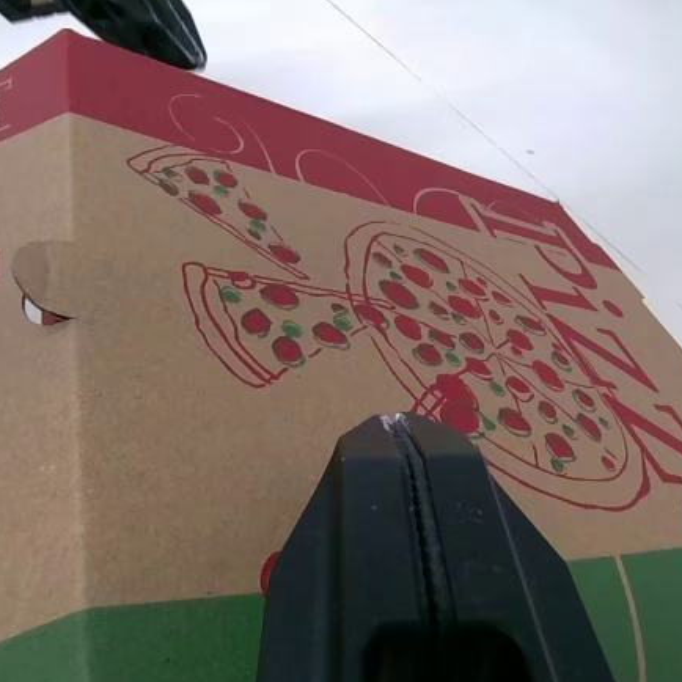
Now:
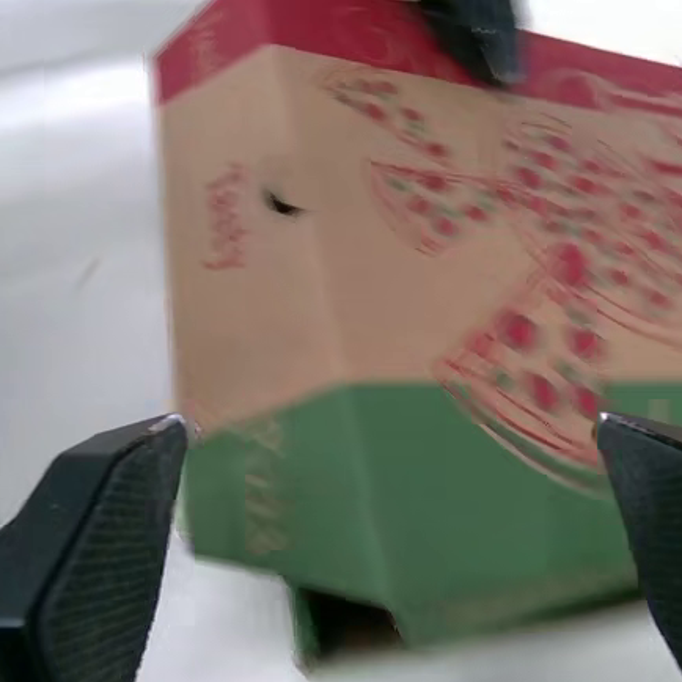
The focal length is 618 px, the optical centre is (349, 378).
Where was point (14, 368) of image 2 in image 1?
out of view
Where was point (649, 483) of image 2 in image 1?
on the gripper
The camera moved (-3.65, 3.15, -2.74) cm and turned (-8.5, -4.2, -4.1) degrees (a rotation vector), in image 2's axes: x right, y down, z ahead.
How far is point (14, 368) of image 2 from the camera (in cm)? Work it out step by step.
Same point in image 1: out of view, so can't triangulate
Depth ≈ 25.0 cm
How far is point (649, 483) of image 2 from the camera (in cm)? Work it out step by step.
Same point in image 1: it moves with the camera, so can't triangulate
Depth ≈ 8.8 cm
